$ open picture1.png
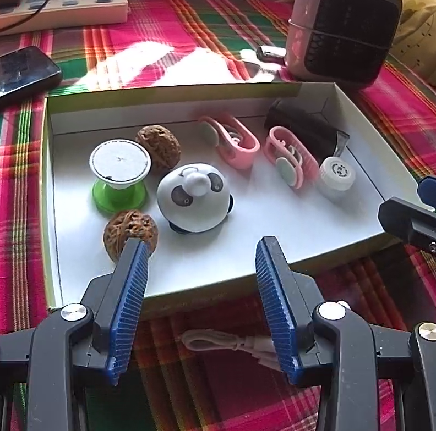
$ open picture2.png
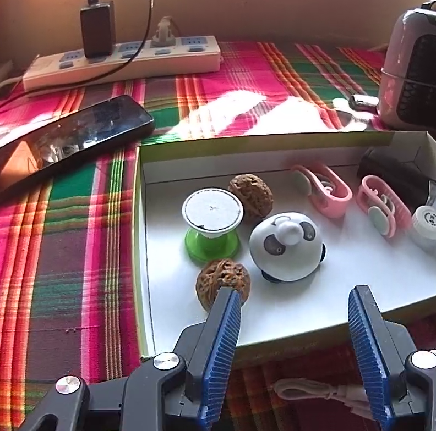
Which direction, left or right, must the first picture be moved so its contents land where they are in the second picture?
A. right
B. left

A

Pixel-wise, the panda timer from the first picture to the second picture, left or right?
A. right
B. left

A

